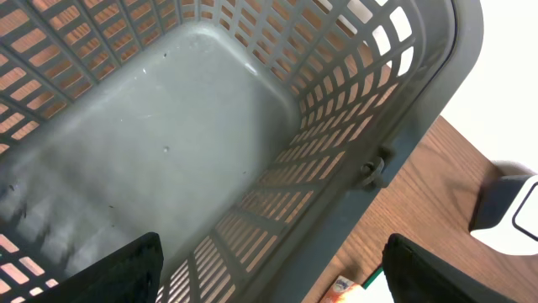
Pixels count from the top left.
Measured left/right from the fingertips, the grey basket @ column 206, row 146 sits 8.8 cm to the left.
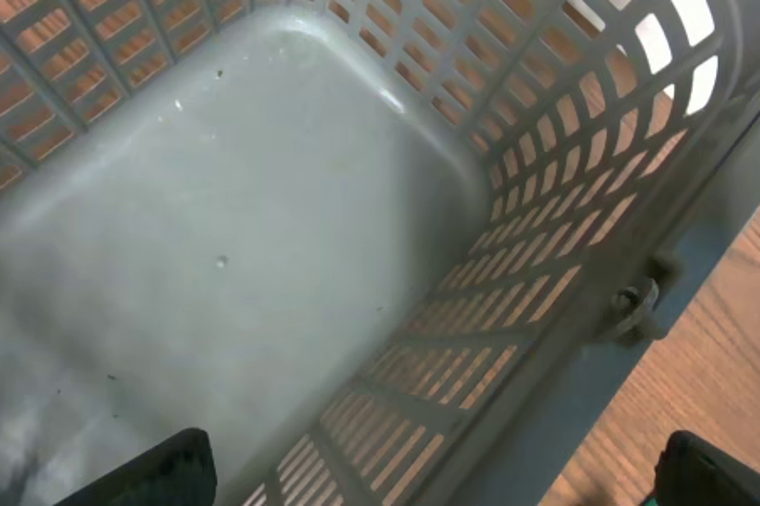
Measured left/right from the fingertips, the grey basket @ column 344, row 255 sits 6.1 cm to the left.
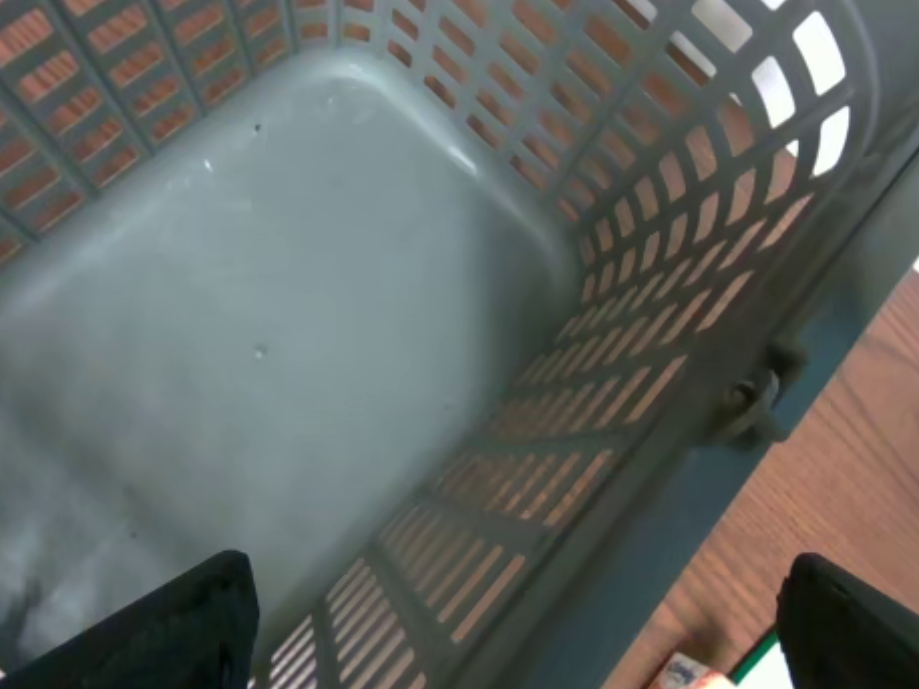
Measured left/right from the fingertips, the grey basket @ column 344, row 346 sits 9.6 cm to the left.
